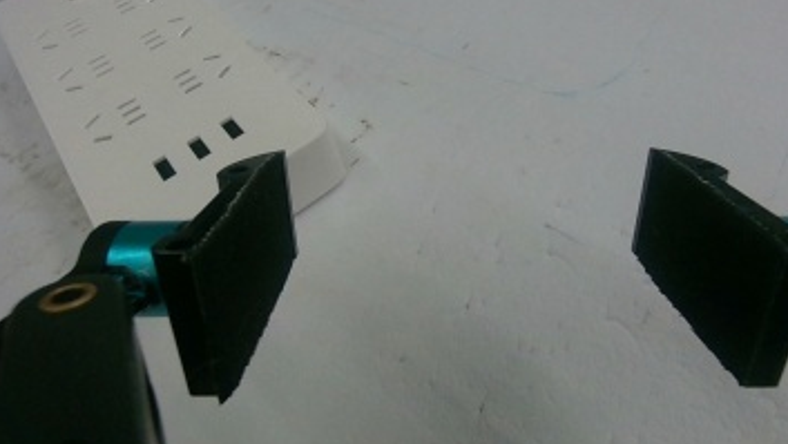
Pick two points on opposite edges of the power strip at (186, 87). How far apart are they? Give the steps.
True size ~ 8.5 cm
Opposite edges: (59, 149), (256, 54)
Size in pixels = sqrt((256 - 59)**2 + (149 - 54)**2) = 219 px
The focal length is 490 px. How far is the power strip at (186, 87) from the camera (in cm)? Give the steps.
Distance from the camera = focal length * true size / size in pixels = 490 * 8.5 / 219 = 19.0 cm
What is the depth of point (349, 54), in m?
0.249
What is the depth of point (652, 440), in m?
0.135
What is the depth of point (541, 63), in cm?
23.0
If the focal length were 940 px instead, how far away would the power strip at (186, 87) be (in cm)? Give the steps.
Distance from the camera = focal length * true size / size in pixels = 940 * 8.5 / 219 = 36.5 cm
